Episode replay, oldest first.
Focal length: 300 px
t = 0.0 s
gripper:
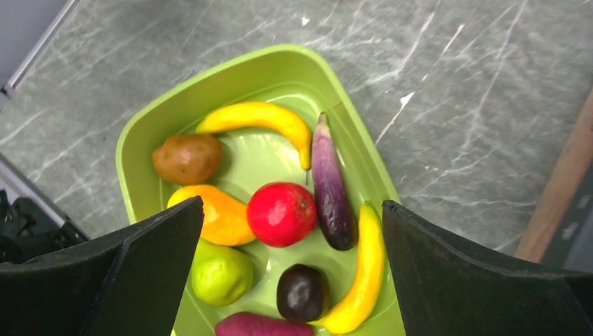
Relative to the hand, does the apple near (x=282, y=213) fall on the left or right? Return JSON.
{"result": "left"}
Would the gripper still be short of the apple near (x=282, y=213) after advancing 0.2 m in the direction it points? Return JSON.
{"result": false}
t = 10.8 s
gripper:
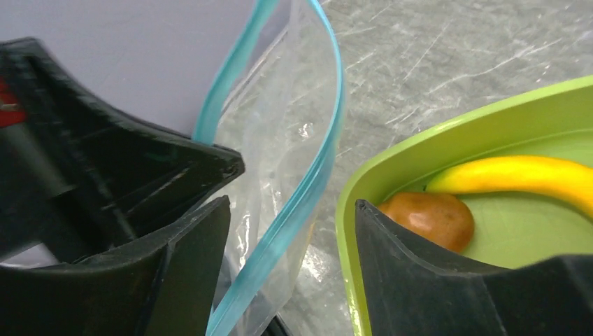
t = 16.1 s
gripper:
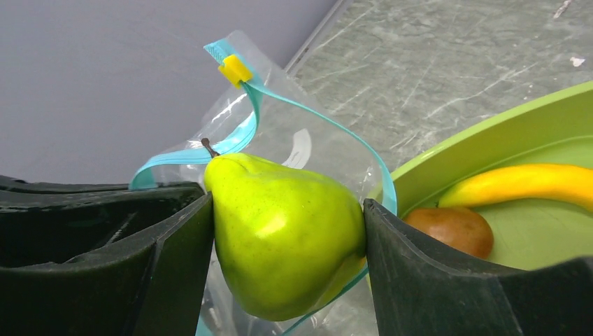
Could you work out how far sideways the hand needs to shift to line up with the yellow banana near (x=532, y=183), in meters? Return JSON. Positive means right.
{"right_m": 0.211}
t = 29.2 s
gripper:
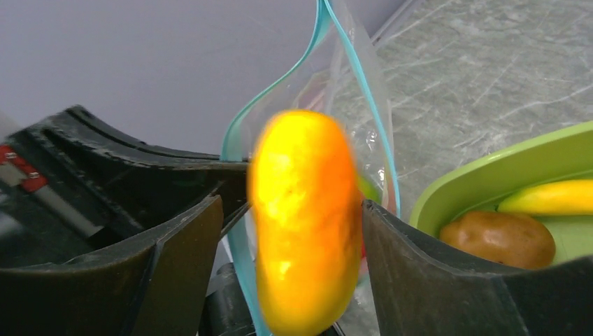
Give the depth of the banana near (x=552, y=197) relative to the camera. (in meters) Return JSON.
{"result_m": 0.272}
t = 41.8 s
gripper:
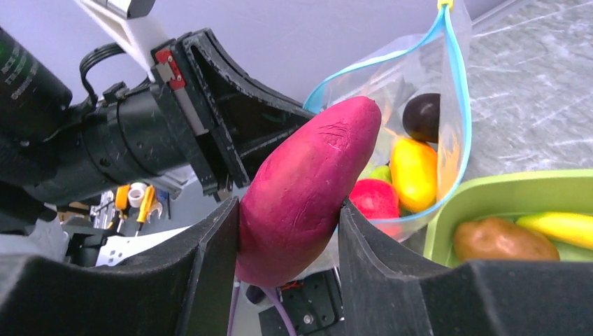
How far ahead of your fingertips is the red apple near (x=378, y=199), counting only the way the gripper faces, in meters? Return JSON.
{"result_m": 0.086}
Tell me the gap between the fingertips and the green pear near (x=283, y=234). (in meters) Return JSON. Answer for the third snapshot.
{"result_m": 0.040}
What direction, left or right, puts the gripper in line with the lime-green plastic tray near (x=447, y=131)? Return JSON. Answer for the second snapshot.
{"result": "right"}
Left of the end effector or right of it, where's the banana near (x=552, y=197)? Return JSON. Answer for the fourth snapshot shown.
{"result": "right"}
